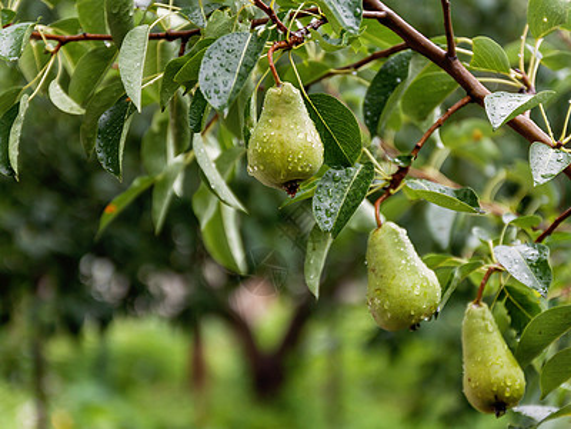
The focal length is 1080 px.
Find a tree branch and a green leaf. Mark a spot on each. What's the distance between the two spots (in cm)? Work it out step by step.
Tree branch: pixel (561, 219), depth ≈ 74.4 cm
Green leaf: pixel (220, 230), depth ≈ 91.9 cm
Difference in the image plane ≈ 25.2 cm
Depth difference = 91.9 - 74.4 = 17.5 cm
Total distance = √(difference in the image plane² + depth difference²) = √(25.2² + 17.5²) = 30.7 cm
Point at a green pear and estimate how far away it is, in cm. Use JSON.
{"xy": [488, 363], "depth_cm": 72.2}
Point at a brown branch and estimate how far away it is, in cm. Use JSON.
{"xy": [364, 62], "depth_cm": 81.1}
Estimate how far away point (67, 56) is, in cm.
83.1
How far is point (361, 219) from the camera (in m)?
0.879
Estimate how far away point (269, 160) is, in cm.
64.6
